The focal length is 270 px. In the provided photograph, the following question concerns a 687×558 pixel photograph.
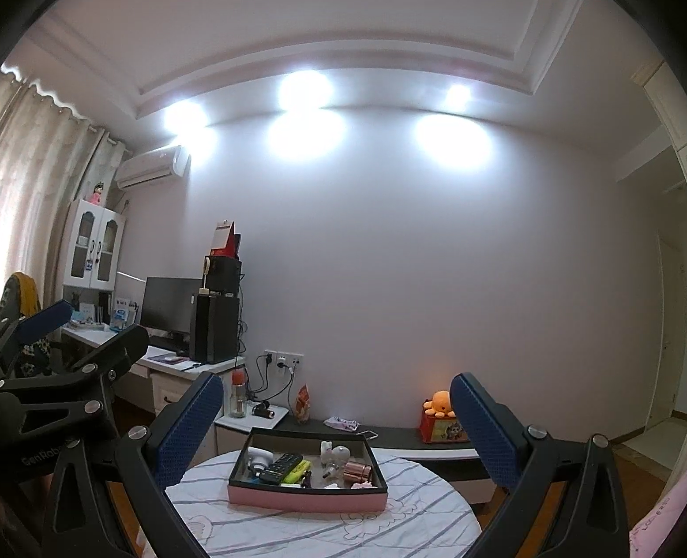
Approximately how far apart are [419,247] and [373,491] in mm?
1354

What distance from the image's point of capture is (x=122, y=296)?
1744 millimetres

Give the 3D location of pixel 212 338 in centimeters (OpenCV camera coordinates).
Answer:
(-66.6, 29.8, 124.6)

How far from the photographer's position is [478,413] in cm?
8.4

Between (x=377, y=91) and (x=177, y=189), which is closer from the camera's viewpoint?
(x=377, y=91)

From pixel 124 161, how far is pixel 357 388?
10.008 ft

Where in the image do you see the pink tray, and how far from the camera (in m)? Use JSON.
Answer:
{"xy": [306, 498], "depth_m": 0.340}

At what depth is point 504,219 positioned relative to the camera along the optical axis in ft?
4.931

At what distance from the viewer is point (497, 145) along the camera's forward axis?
1.580 meters

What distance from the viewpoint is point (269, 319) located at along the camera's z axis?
1565 millimetres

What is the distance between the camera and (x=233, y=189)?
1721 millimetres

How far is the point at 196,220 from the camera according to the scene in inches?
67.98

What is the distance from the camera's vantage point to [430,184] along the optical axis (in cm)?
157.9

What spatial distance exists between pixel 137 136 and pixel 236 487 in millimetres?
2941

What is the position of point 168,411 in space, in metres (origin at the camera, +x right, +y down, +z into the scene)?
(-0.061, 0.045, 0.073)

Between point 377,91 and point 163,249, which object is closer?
point 377,91

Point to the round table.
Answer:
(322, 537)

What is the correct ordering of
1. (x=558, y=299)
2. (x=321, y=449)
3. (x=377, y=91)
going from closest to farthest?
(x=321, y=449)
(x=558, y=299)
(x=377, y=91)

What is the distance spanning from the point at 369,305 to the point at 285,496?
1.224 meters
